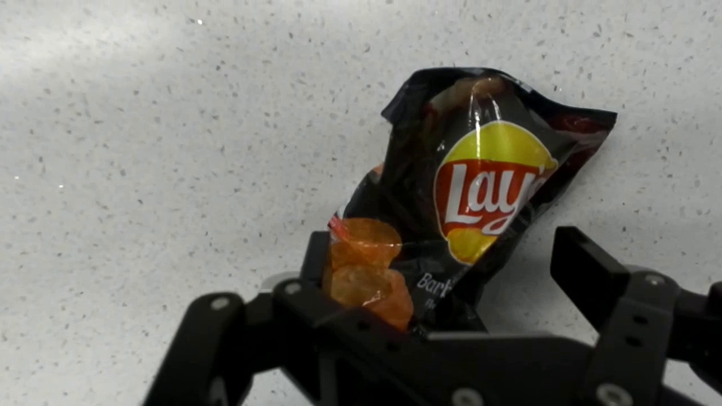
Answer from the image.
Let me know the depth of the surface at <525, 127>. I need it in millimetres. About 167 millimetres.
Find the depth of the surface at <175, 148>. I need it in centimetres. About 20.8 centimetres.
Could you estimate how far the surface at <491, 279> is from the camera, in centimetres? About 22.0 centimetres.
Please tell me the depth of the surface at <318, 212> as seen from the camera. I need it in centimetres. About 21.7 centimetres.
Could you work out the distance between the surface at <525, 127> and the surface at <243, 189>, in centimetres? About 13.8 centimetres.
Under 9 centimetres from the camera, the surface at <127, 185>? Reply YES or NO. NO.
